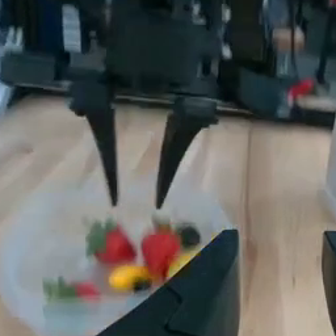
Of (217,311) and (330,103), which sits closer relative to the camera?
(217,311)

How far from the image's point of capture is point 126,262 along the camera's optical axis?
0.378 m

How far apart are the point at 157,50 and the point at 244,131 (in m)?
0.421

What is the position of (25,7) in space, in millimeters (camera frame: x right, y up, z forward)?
(-214, 248, 717)

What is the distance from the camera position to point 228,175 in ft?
1.788

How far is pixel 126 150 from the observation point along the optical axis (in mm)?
606

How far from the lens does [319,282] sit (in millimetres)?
363

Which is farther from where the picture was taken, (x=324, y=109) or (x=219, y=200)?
(x=324, y=109)

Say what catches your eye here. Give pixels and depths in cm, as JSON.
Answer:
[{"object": "tupperware", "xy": [117, 256], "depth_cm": 37.1}]

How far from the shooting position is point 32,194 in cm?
49.0

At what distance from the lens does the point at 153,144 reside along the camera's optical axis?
62.2cm

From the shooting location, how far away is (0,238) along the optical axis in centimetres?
42.3

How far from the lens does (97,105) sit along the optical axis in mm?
289

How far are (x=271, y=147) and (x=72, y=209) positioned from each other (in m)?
0.321

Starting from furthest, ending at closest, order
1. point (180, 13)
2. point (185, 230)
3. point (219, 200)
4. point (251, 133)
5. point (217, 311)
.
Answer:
point (251, 133)
point (219, 200)
point (185, 230)
point (180, 13)
point (217, 311)

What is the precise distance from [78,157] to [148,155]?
0.089 m

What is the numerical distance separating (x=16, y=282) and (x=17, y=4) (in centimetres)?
52.6

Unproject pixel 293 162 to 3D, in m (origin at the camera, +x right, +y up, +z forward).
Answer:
(0.176, 0.009, 0.583)
